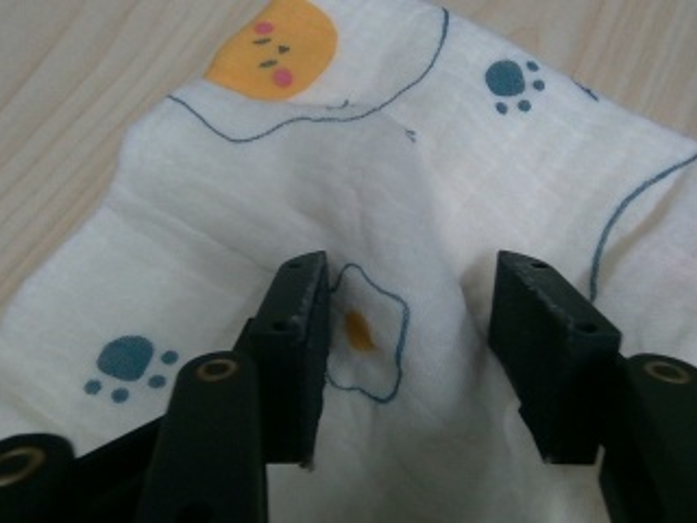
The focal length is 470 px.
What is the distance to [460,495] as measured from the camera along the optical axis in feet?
0.253

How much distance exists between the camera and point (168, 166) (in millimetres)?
112

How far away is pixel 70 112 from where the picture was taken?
5.33 inches

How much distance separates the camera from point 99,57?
14.0 cm

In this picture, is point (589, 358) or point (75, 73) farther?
point (75, 73)

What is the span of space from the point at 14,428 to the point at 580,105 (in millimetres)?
150

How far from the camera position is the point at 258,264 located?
10.3 cm

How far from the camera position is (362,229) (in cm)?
9.6

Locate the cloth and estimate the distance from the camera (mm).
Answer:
(388, 219), 97 mm

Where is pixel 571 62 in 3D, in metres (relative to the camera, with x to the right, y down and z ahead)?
(0.064, -0.057, 0.132)

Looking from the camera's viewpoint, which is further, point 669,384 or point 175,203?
point 175,203

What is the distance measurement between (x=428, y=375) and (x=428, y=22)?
9.4cm

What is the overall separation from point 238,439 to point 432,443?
3.8cm

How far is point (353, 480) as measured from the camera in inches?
3.19

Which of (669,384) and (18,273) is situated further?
(18,273)

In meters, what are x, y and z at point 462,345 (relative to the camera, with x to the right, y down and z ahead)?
(0.020, 0.015, 0.082)

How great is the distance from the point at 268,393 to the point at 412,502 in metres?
0.032

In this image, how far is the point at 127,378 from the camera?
0.352 ft
